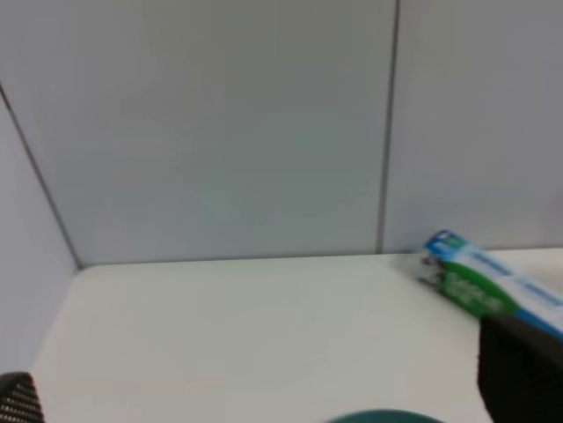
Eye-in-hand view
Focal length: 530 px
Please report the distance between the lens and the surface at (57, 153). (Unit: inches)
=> Approximately 23.7 in.
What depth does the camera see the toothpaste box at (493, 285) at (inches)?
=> Close to 22.5 in.
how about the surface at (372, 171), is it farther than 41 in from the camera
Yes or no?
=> no
